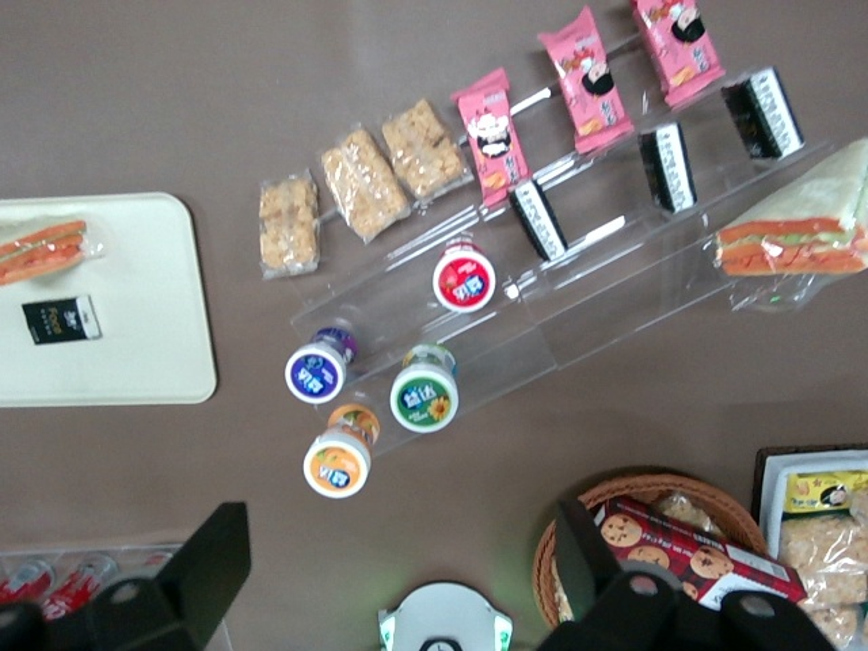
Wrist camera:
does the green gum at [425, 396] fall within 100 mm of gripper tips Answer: nope
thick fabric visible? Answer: nope
